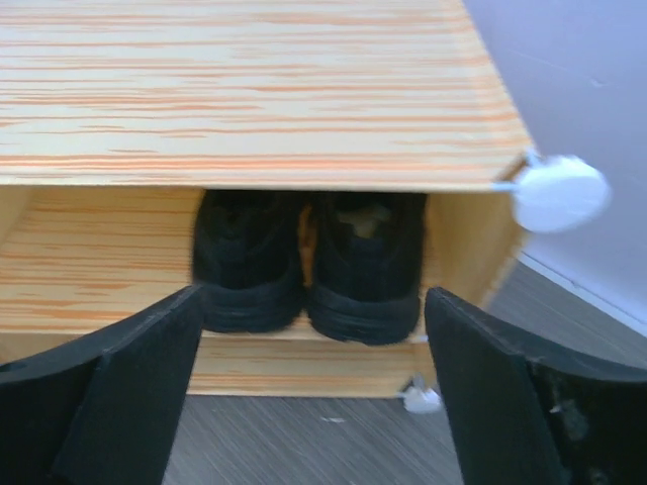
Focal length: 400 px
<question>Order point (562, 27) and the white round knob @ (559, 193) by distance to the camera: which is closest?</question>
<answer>white round knob @ (559, 193)</answer>
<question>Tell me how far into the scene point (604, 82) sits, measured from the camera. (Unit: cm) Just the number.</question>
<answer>38.0</answer>
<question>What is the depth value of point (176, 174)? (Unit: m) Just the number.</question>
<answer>0.180</answer>
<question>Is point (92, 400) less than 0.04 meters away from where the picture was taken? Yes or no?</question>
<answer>no</answer>
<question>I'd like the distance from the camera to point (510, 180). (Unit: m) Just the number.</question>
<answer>0.173</answer>
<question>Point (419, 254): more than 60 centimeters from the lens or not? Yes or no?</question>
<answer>no</answer>
